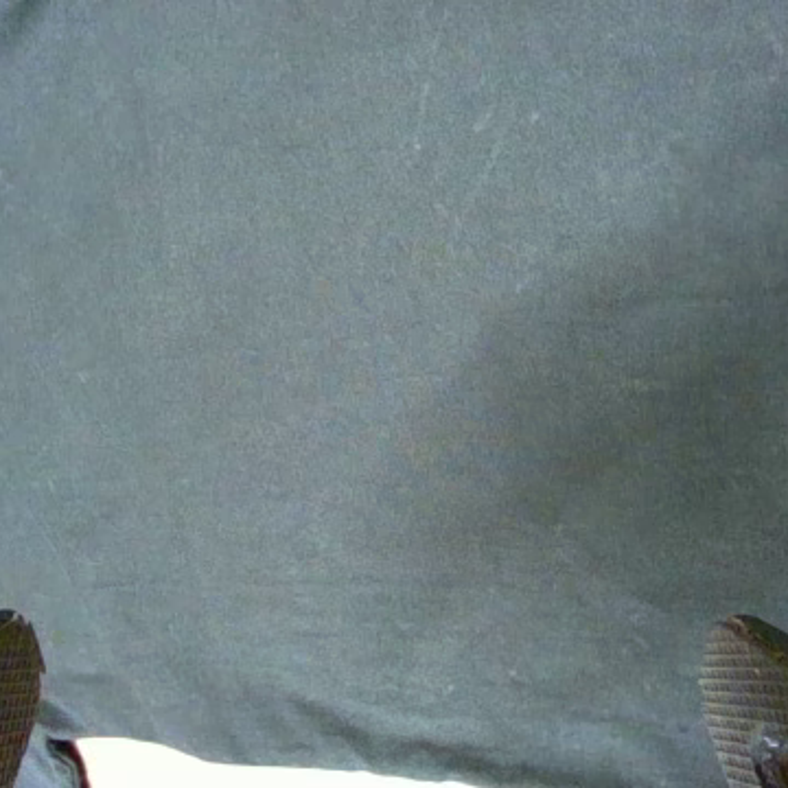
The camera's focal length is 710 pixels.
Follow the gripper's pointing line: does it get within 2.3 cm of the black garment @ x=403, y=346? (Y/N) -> Y.
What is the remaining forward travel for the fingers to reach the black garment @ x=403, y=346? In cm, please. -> 13.5 cm.
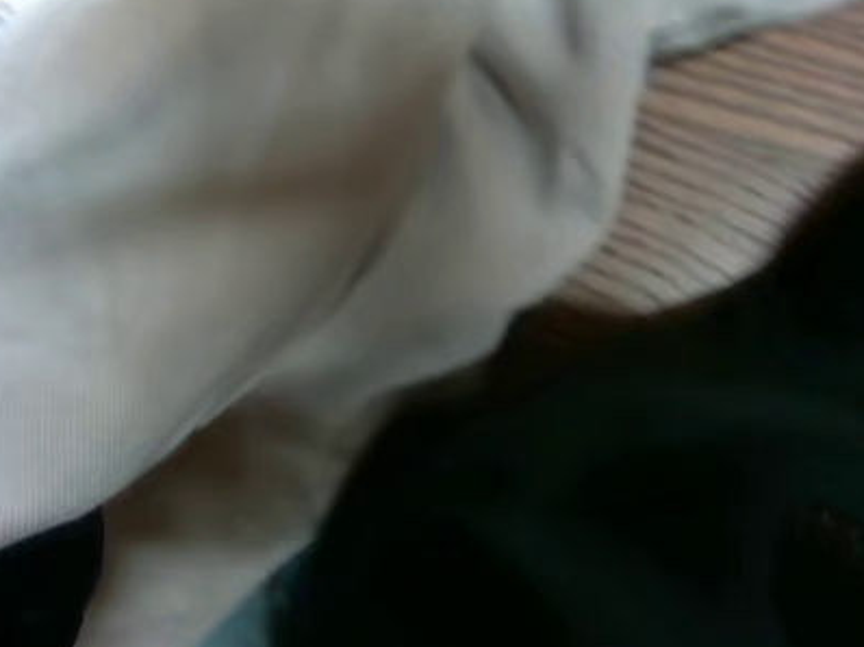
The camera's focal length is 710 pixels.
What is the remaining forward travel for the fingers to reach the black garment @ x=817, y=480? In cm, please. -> 4.4 cm.
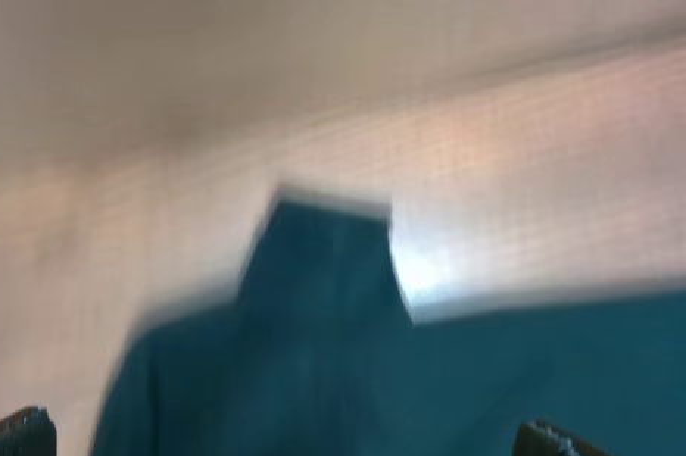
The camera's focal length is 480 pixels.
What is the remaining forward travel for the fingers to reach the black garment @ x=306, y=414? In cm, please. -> 17.9 cm.
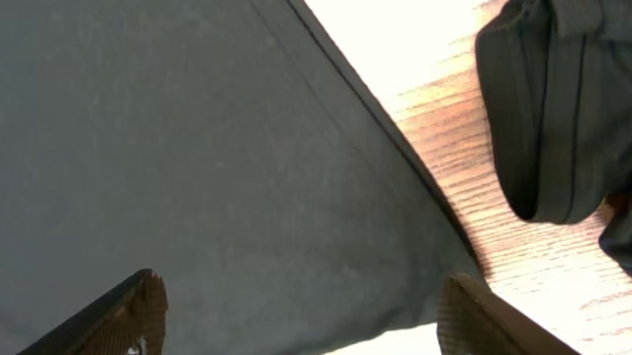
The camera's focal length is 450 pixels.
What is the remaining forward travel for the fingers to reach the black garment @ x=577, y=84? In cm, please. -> 12.7 cm.
